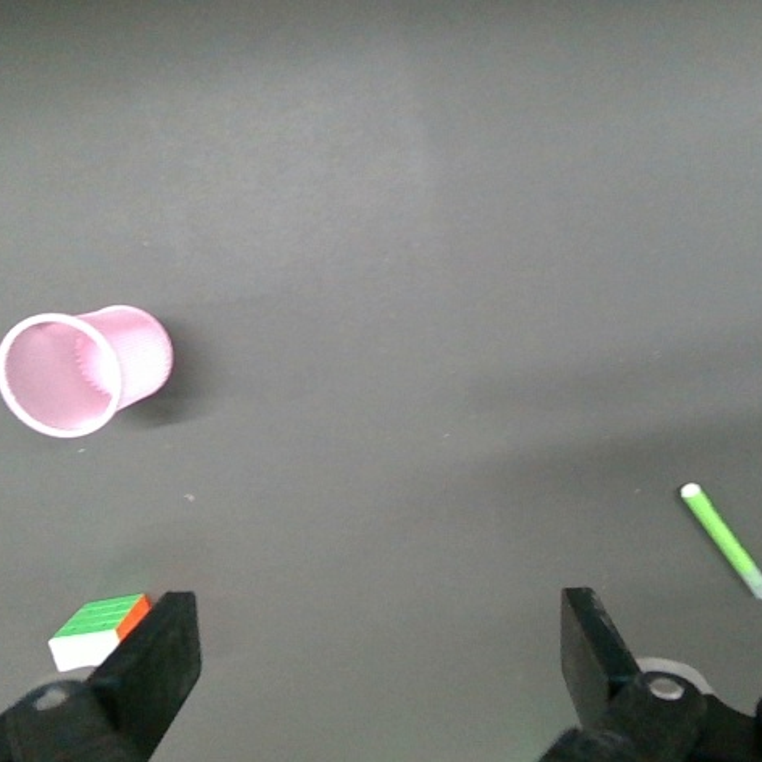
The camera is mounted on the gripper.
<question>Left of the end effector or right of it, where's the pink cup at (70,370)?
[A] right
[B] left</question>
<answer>B</answer>
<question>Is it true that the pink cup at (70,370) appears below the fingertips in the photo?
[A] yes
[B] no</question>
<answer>B</answer>
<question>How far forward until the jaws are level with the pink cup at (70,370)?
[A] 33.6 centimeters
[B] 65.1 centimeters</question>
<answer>A</answer>
